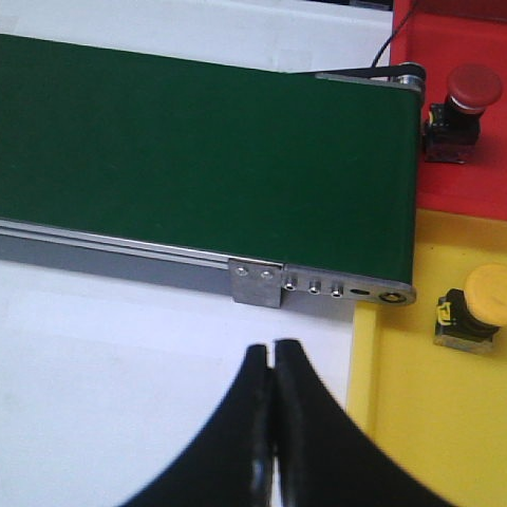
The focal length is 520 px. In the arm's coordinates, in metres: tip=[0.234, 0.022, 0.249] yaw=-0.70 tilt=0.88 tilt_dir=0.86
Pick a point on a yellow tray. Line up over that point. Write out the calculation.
Yellow tray: pixel (506, 427)
Where the gripper would land: (277, 483)
Gap right in the picture ≈ 0.146 m
Gap up in the picture ≈ 0.031 m
Picture right, in the arm's axes = (cos(yaw), sin(yaw)) = (cos(-0.70), sin(-0.70)) = (0.765, -0.644)
Picture up, in the arm's axes = (-sin(yaw), cos(yaw)) = (0.644, 0.765)
Move = gap right × picture right + gap up × picture up = 0.146 × (0.765, -0.644) + 0.031 × (0.644, 0.765) = (0.132, -0.070) m
New position = tip + move = (0.234, 0.022) + (0.132, -0.070) = (0.366, -0.048) m
Distance to move = √(0.132² + (-0.070)²) = 0.149 m
Already lined up (within 0.02 m)? 0.149 ≥ 0.02, so no
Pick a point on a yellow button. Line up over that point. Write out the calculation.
Yellow button: pixel (499, 296)
Where the gripper would land: (277, 483)
Gap right in the picture ≈ 0.126 m
Gap up in the picture ≈ 0.089 m
Picture right, in the arm's axes = (cos(yaw), sin(yaw)) = (cos(-0.70), sin(-0.70)) = (0.765, -0.644)
Picture up, in the arm's axes = (-sin(yaw), cos(yaw)) = (0.644, 0.765)
Move = gap right × picture right + gap up × picture up = 0.126 × (0.765, -0.644) + 0.089 × (0.644, 0.765) = (0.154, -0.013) m
New position = tip + move = (0.234, 0.022) + (0.154, -0.013) = (0.388, 0.009) m
Distance to move = √(0.154² + (-0.013)²) = 0.155 m
Already lined up (within 0.02 m)? 0.155 ≥ 0.02, so no
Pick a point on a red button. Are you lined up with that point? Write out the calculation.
Red button: pixel (475, 87)
Where the gripper would land: (277, 483)
Gap right in the picture ≈ 0.141 m
Gap up in the picture ≈ 0.241 m
Picture right, in the arm's axes = (cos(yaw), sin(yaw)) = (cos(-0.70), sin(-0.70)) = (0.765, -0.644)
Picture up, in the arm's axes = (-sin(yaw), cos(yaw)) = (0.644, 0.765)
Move = gap right × picture right + gap up × picture up = 0.141 × (0.765, -0.644) + 0.241 × (0.644, 0.765) = (0.263, 0.094) m
New position = tip + move = (0.234, 0.022) + (0.263, 0.094) = (0.497, 0.116) m
Distance to move = √(0.263² + 0.094²) = 0.279 m
Lined up (within 0.02 m)? 0.279 ≥ 0.02, so no
